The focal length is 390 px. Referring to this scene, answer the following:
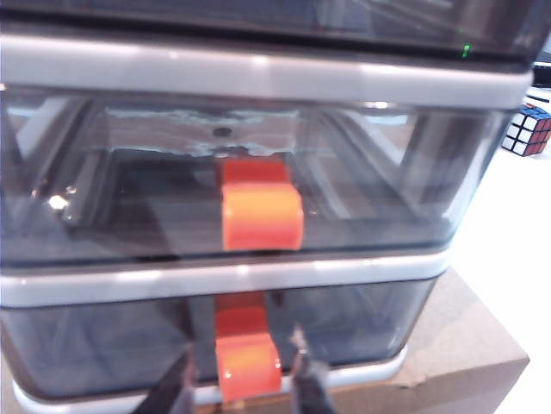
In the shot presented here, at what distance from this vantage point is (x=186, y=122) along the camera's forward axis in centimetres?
8.1

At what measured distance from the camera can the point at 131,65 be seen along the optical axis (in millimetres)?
71

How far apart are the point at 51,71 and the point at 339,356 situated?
0.389ft

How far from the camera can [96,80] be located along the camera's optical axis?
2.79 inches

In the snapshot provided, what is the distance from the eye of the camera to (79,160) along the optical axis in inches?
3.18

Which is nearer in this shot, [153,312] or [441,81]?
[441,81]

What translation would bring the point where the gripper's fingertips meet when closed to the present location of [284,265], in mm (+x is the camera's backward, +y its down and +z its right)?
(-10, -23, 10)

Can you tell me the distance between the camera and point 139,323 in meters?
0.109

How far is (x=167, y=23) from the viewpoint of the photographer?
7.0cm

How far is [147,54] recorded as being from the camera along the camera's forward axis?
0.070m

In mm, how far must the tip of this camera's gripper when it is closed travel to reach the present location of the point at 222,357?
17

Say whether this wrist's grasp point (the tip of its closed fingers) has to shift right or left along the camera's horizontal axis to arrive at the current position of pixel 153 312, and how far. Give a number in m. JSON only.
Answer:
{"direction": "left", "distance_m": 0.026}

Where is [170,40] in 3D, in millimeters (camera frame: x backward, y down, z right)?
(-71, -31, -20)

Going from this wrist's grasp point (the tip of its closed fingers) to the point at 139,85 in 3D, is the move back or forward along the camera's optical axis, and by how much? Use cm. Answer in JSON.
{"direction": "back", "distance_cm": 2.2}

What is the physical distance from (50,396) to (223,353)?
0.179 feet

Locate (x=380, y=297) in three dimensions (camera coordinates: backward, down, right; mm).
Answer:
(-124, 28, 31)

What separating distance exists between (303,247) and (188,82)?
0.053 meters

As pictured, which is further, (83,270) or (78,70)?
(83,270)

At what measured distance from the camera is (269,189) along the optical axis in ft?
0.286

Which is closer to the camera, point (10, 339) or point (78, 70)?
point (78, 70)

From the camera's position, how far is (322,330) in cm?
12.8

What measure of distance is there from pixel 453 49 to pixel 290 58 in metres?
0.037

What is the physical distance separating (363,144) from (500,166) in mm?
566

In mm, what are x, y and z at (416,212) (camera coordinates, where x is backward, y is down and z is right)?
(-109, 1, 37)

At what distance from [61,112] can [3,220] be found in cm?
3.0
